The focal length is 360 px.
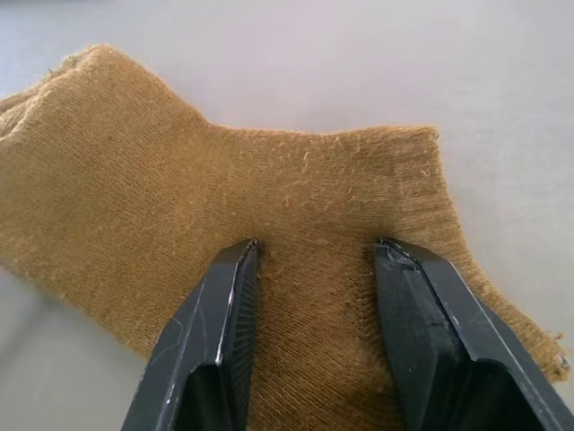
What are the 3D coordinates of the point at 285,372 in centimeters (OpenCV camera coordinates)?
(0.1, 3.7, 8.3)

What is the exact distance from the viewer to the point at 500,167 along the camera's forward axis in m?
0.12

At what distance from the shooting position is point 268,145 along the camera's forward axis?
0.354ft

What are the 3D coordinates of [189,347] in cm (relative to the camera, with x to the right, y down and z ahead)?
(-1.6, 2.3, 6.0)

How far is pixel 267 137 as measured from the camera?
0.11 m

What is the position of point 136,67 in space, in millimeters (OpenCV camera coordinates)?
(-49, -50, 118)

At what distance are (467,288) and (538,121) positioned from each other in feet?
0.33

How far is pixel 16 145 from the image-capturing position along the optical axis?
4.15 inches

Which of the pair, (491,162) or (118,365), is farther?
(491,162)

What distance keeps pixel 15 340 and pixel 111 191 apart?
0.196 ft

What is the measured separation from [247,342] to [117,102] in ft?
0.28

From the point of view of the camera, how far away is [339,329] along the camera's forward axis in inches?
3.42

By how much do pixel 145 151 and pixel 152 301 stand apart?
0.05 m

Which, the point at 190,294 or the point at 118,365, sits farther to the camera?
the point at 118,365

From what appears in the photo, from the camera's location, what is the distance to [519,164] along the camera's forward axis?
0.12m

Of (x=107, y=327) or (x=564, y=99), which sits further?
(x=564, y=99)

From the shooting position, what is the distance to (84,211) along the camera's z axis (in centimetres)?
10.2

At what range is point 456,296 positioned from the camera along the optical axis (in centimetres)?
6.5

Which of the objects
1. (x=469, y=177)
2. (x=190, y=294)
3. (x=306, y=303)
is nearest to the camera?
(x=190, y=294)

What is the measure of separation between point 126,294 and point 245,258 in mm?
37

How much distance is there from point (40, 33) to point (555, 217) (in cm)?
26.0

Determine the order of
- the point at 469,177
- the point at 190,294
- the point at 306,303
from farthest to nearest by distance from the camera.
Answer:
the point at 469,177, the point at 306,303, the point at 190,294

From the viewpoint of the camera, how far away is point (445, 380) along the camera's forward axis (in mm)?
59
